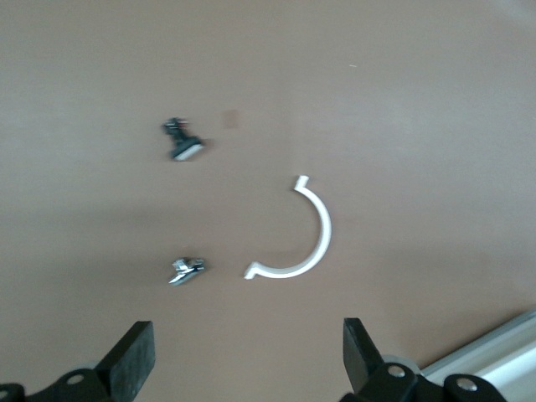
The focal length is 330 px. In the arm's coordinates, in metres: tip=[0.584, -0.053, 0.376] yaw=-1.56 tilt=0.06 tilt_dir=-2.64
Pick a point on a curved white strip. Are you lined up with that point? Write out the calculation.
Curved white strip: pixel (255, 268)
Going straight down, the gripper lands at: (258, 209)
Gap right in the picture ≈ -0.006 m
Gap up in the picture ≈ -0.099 m
Picture right, in the arm's axes = (cos(yaw), sin(yaw)) = (cos(-1.56), sin(-1.56)) = (0.011, -1.000)
Picture up, in the arm's axes = (-sin(yaw), cos(yaw)) = (1.000, 0.011)
Move = gap right · picture right + gap up · picture up = -0.006 · (0.011, -1.000) + (-0.099) · (1.000, 0.011) = (-0.099, 0.005) m
New position = tip + move = (0.584, -0.053) + (-0.099, 0.005) = (0.485, -0.048) m
Distance to move = √((-0.099)² + 0.005²) = 0.099 m
Lined up (within 0.02 m)? 0.099 ≥ 0.02, so no
